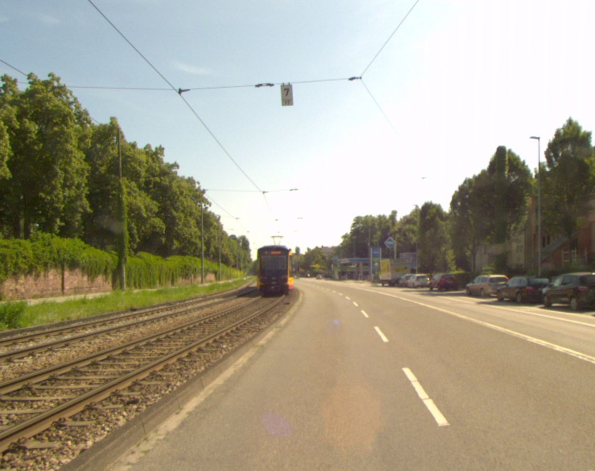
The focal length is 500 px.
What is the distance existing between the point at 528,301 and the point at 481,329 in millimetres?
14288

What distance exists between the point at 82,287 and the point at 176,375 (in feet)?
93.6

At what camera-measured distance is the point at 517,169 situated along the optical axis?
129 feet

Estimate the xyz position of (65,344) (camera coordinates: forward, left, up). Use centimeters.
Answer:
(1184, 499, -246)

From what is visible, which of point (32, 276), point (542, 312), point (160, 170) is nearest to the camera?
point (542, 312)

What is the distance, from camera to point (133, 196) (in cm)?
5021

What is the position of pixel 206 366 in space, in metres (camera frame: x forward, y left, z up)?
(9.18, 1.55, -2.36)

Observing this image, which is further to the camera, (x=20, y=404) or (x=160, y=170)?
(x=160, y=170)

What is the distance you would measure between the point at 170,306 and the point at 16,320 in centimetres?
1101

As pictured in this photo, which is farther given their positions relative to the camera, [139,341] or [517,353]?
[139,341]

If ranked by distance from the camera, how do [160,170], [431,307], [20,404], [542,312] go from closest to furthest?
[20,404] → [542,312] → [431,307] → [160,170]

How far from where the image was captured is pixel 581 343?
10249 mm

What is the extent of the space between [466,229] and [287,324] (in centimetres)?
3533

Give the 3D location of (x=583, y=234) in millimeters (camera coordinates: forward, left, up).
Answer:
(33677, -20549, 92)

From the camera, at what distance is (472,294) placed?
34013 millimetres

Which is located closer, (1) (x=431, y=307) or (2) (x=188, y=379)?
(2) (x=188, y=379)

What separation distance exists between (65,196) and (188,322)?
24338mm

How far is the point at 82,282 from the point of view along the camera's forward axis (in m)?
35.5

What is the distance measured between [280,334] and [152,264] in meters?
35.2

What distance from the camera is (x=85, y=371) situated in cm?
922

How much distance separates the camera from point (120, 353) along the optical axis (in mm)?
10912

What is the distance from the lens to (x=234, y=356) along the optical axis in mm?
9640

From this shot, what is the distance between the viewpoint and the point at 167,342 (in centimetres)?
1308
